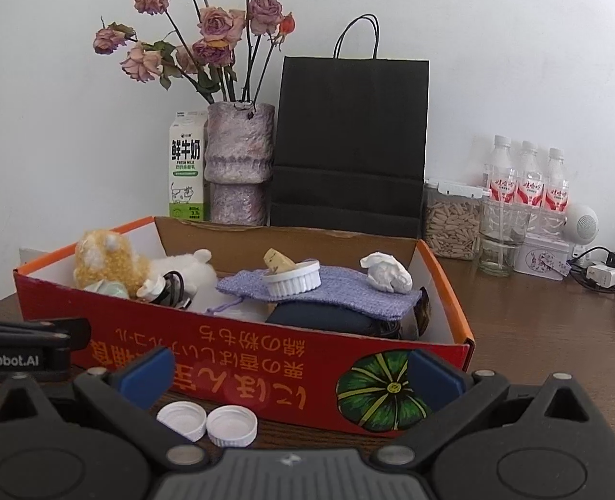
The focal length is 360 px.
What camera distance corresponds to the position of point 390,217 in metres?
0.584

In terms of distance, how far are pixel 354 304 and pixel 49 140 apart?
109.0 cm

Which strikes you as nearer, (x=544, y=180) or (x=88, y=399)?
(x=88, y=399)

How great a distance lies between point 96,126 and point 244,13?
558 millimetres

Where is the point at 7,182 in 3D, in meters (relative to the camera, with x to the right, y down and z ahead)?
(-1.066, -0.259, 0.933)

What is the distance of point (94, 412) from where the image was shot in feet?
0.213

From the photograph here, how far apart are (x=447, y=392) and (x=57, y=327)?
0.601 ft

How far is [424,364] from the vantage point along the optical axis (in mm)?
112

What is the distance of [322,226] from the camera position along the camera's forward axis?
2.016 ft

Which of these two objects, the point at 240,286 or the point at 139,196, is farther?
the point at 139,196

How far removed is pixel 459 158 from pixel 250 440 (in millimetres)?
632

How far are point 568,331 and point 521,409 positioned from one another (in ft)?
1.194

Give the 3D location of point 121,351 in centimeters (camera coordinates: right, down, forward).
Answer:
(-12.2, 6.6, 20.6)

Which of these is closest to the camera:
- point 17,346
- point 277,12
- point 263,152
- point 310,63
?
point 17,346

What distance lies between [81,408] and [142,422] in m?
0.025

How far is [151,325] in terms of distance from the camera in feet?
0.635

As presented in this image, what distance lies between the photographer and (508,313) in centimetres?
37.9

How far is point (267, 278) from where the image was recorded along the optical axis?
24.3cm

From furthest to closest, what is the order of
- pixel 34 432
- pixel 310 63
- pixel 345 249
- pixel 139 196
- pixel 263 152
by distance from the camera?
pixel 139 196
pixel 263 152
pixel 310 63
pixel 345 249
pixel 34 432

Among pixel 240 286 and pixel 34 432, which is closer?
pixel 34 432

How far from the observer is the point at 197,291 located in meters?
0.292

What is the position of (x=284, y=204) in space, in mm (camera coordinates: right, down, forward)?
(-39, -80, 620)

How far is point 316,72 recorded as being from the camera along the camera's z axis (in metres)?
0.567
